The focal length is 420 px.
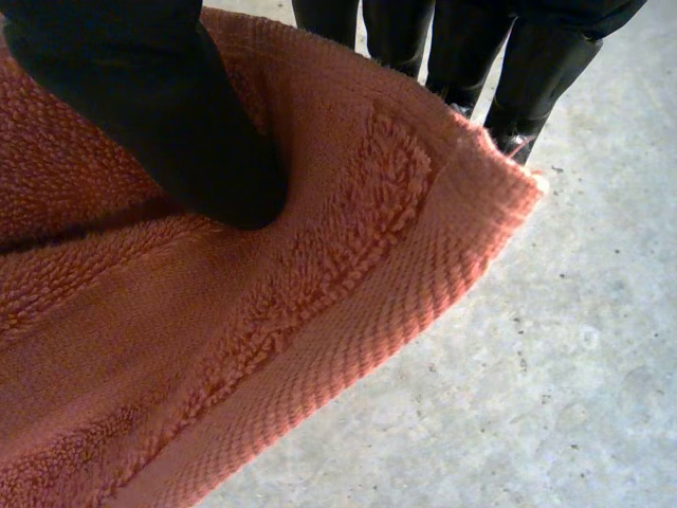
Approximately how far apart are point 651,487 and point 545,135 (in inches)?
27.19

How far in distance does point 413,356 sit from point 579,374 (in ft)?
1.06

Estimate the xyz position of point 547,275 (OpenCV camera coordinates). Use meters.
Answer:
(0.407, 0.048, 0.794)

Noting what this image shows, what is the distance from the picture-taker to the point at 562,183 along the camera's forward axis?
2.709 ft

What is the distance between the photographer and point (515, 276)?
30.90 inches

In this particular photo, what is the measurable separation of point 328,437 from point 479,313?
13.67 inches

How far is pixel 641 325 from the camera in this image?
805 mm

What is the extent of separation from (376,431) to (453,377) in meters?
0.17

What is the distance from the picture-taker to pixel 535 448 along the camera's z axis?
744 mm

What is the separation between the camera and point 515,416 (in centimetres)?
74.7

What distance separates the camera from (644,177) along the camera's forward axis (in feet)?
2.79

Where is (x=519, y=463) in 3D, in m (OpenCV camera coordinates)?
(0.330, 0.379, 0.736)

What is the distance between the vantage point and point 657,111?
0.87 metres

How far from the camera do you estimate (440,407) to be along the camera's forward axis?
0.73 m

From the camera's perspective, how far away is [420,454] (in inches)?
28.16

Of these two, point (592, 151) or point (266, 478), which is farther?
point (592, 151)

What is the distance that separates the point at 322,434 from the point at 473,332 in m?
0.32

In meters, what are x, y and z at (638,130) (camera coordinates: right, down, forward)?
(0.635, -0.251, 0.863)

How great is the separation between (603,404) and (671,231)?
38.1 centimetres
